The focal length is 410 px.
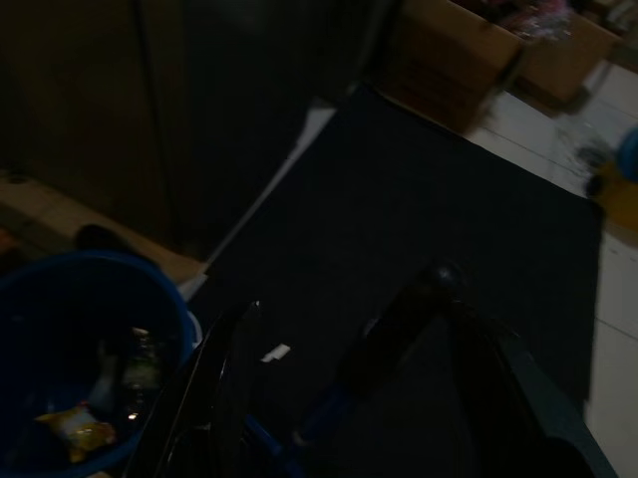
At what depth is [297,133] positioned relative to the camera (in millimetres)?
1005

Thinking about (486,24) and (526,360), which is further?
(486,24)

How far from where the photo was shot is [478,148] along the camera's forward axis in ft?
3.979

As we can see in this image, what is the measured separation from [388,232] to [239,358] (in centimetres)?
89.9

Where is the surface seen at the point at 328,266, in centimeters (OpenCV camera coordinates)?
(2.1, 7.1, 89.1)

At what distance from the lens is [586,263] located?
1055 mm

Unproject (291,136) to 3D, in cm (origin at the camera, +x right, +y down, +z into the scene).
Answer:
(-6.5, -23.5, 96.4)

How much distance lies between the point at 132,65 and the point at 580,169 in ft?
4.319

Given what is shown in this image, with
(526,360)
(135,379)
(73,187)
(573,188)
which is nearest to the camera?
(526,360)

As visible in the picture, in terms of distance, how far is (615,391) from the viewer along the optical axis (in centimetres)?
88.6

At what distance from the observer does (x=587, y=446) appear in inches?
2.54

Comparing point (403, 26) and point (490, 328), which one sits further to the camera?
point (403, 26)

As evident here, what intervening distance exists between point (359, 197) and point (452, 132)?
0.435 m

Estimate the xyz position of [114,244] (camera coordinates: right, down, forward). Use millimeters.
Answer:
(-415, 20, 811)

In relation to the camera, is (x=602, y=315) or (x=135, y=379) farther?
(x=602, y=315)

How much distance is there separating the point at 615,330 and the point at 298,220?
0.813 metres

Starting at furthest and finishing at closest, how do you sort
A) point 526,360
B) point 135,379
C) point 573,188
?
point 573,188 > point 135,379 > point 526,360

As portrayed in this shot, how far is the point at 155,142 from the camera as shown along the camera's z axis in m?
0.560

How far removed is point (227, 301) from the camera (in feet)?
2.647

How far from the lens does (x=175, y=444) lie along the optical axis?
0.217 ft

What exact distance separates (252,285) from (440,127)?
77.7cm

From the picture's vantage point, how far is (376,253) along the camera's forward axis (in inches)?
36.76

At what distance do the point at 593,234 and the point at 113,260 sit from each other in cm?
119.6
